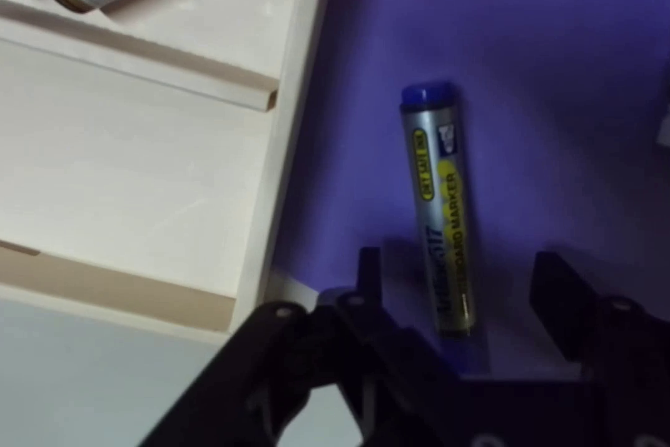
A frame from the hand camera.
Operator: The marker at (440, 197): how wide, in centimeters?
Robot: about 1.8 cm
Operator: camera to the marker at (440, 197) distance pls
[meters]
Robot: about 0.155 m
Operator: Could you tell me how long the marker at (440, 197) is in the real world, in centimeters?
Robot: about 9.2 cm
